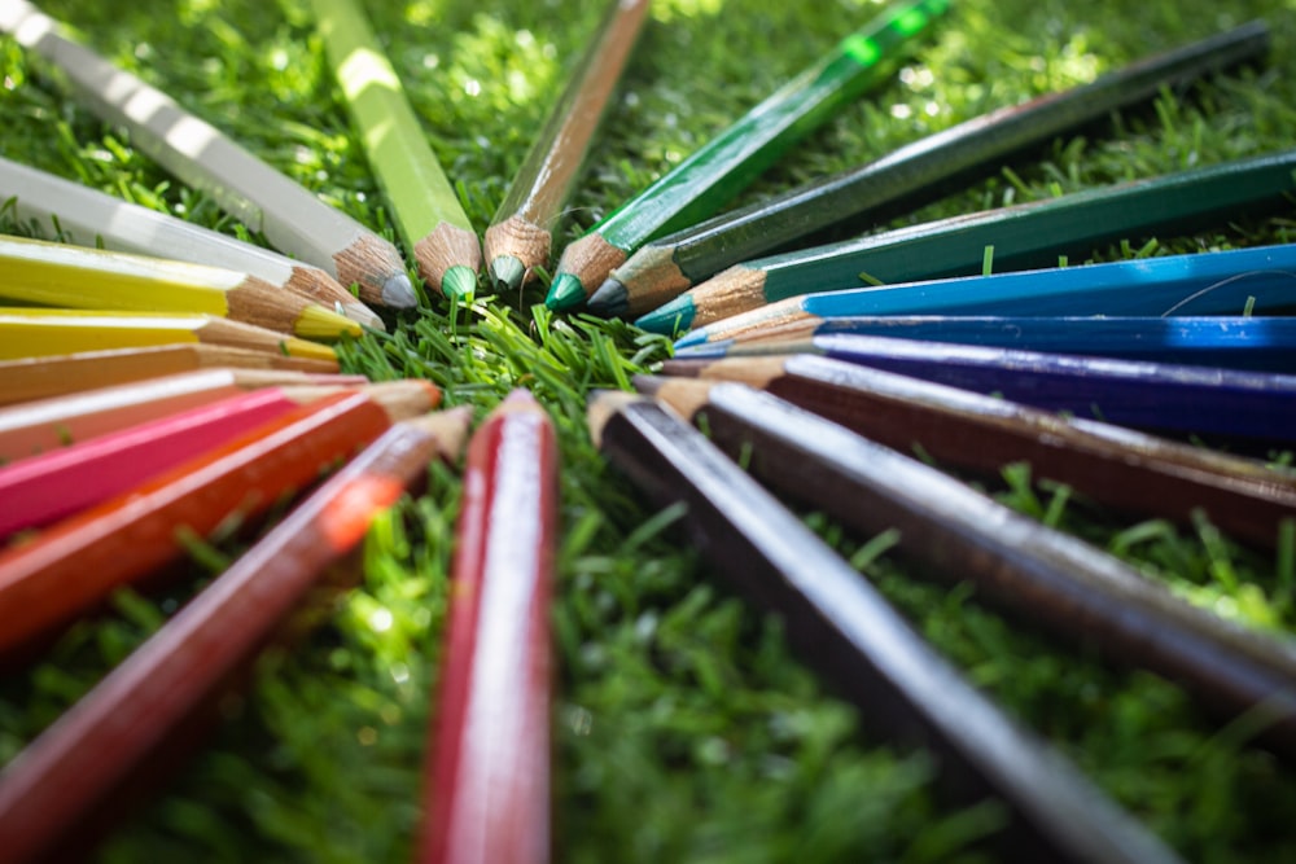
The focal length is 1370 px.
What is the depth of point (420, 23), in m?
0.316
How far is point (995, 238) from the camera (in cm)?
22.4
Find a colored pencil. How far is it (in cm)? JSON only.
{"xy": [901, 176], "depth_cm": 24.2}
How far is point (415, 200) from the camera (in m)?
0.236
